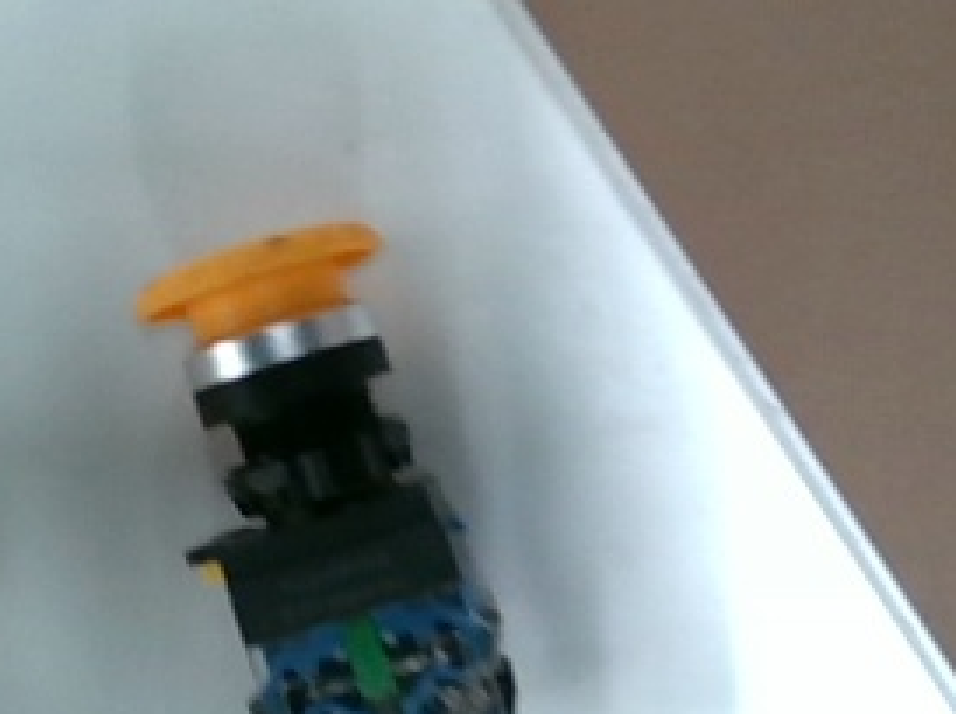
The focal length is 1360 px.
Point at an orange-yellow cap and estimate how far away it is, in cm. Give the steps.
Position in the image: (288, 274)
Edges: (143, 318), (375, 250)
Size in the image = √((375 - 143)² + (318 - 250)²) = 242 px
True size ≈ 3.6 cm
Depth = focal length · true size / size in the image = 1360 · 3.6 / 242 = 20.2 cm
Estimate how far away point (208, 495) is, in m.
0.224
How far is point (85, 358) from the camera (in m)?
0.226
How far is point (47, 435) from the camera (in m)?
0.226
